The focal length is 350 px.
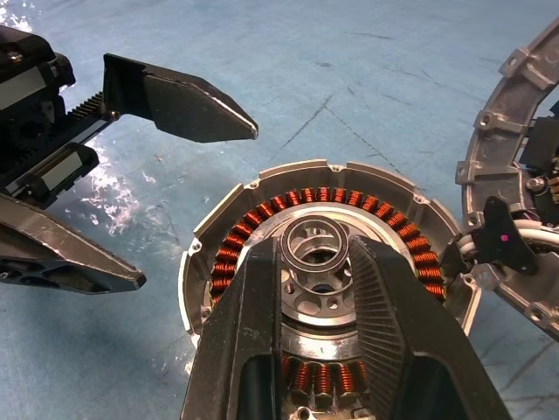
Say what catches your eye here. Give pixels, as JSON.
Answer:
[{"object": "small silvery ring", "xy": [319, 243]}]

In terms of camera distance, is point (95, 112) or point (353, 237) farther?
point (95, 112)

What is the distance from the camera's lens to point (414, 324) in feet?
0.209

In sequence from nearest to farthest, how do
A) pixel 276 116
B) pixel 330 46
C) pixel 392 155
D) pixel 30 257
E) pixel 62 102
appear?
pixel 30 257, pixel 62 102, pixel 392 155, pixel 276 116, pixel 330 46

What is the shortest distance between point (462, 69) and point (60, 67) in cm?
25.3

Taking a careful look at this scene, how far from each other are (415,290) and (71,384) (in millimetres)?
136

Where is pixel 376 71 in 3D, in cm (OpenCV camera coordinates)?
(7.5, -10.5, 25.9)

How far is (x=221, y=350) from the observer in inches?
2.42

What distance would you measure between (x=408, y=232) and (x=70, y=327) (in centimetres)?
14.7

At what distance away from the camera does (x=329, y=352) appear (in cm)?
9.8

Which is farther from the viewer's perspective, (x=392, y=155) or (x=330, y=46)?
(x=330, y=46)

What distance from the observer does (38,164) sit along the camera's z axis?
0.419 ft

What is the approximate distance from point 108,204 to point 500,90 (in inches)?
7.49

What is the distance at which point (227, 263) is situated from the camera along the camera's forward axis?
12.5cm

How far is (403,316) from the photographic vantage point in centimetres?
6.5

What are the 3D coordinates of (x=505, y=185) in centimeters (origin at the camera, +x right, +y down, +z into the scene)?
(7.0, -0.8, 10.4)

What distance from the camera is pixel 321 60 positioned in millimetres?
278

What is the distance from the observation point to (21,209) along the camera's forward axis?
0.304 ft
